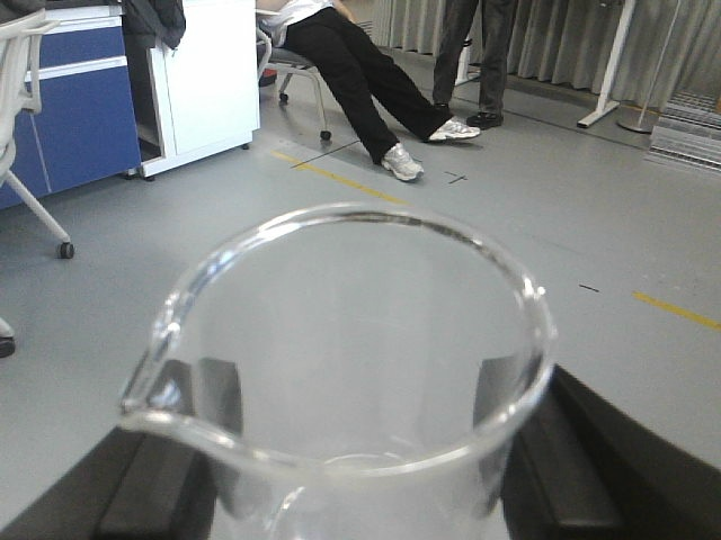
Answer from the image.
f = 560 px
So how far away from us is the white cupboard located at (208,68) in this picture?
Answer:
roughly 2.48 metres
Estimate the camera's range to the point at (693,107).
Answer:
roughly 3.33 metres
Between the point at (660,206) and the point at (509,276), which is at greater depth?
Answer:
the point at (660,206)
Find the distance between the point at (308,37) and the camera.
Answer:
roughly 2.82 metres
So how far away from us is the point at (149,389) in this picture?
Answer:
roughly 0.09 metres
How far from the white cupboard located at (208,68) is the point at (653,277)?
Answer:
roughly 2.02 metres
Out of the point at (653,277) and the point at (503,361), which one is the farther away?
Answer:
the point at (653,277)
